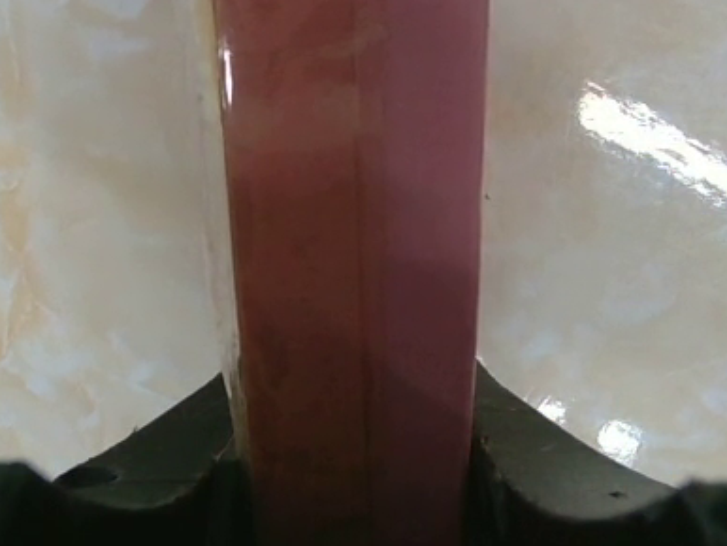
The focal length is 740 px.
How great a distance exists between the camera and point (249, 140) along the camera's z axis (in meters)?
0.065

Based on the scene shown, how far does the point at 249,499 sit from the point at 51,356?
139mm

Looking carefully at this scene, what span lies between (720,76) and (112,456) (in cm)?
12.2

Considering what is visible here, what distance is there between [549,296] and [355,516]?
90mm

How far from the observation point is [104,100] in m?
0.158

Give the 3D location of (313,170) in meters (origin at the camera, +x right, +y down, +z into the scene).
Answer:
(-0.005, -0.009, 0.066)

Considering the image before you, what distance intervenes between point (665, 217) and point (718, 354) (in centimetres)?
3.3

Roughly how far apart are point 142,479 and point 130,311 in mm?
108

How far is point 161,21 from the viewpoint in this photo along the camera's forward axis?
14.9 cm

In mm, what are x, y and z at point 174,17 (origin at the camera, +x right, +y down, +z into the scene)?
(-39, -52, 148)

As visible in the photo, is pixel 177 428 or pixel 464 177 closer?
pixel 464 177

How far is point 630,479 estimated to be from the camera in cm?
7.3

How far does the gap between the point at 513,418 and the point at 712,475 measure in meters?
0.096

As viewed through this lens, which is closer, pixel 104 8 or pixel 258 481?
pixel 258 481

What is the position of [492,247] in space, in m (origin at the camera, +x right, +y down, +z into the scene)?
(0.027, -0.005, 0.155)

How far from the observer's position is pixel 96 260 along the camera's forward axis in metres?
0.173

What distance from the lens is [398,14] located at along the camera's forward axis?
6.2 cm

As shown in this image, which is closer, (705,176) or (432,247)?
(432,247)

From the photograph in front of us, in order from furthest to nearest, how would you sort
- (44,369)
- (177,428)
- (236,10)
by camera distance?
1. (44,369)
2. (177,428)
3. (236,10)

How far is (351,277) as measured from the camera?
0.071 m

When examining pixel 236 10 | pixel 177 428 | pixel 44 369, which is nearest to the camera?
pixel 236 10

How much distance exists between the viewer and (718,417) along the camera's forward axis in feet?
0.527

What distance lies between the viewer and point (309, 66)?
6.3 centimetres
